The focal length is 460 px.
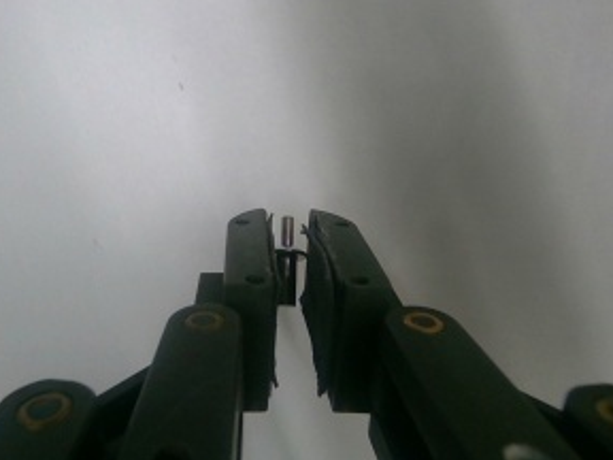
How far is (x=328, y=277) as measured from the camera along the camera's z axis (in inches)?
3.36

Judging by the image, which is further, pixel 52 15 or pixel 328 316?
pixel 52 15

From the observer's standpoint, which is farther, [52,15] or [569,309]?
[569,309]

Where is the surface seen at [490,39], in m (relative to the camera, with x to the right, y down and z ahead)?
(0.050, -0.052, 0.134)

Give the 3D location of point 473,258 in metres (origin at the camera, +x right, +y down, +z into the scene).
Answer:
(0.047, 0.008, 0.138)

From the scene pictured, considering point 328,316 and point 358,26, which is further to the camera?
point 358,26

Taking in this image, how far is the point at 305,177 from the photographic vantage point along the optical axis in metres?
0.129

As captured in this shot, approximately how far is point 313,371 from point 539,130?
0.093 meters

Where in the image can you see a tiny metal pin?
(286,228)

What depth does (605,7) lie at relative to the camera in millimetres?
138

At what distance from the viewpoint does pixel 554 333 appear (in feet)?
0.468

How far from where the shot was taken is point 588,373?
14.5cm

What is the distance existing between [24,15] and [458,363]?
0.431 feet

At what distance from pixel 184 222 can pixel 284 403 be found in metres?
0.059

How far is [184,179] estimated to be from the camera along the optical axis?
0.407 ft

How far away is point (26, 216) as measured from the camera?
0.118 meters

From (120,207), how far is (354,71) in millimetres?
74

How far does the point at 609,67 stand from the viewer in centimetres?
13.9
